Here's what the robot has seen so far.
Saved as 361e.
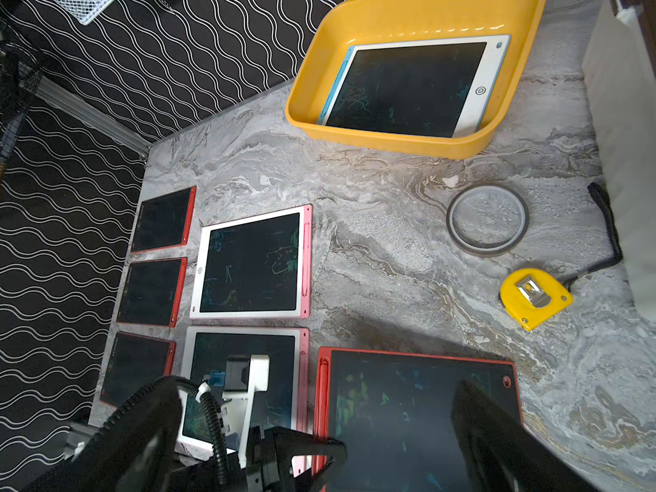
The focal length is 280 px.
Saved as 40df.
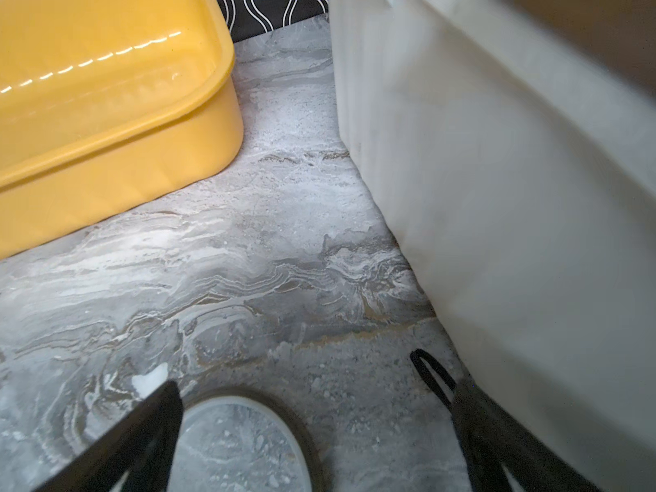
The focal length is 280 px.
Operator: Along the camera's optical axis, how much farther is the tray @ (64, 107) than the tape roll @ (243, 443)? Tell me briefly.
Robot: by 12.1 cm
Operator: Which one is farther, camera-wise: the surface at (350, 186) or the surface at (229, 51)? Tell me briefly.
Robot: The surface at (350, 186), by depth.
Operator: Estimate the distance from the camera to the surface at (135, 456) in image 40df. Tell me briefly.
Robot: Its depth is about 7.0 cm.
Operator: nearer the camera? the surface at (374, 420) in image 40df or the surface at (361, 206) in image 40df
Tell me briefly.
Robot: The surface at (374, 420) in image 40df is closest.
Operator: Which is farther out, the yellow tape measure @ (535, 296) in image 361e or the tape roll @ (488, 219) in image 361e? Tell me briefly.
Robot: The tape roll, I'd say.
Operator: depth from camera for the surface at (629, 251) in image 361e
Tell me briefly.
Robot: Depth: 28.7 cm.
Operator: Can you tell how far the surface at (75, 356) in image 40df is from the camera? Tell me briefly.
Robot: I'd say 16.5 cm.
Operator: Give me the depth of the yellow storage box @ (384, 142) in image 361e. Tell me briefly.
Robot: Depth: 41.4 cm.
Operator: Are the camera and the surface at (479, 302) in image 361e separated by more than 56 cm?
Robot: Nope.
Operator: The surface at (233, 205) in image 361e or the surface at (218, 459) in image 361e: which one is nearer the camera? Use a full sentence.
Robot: The surface at (218, 459) in image 361e is closer to the camera.
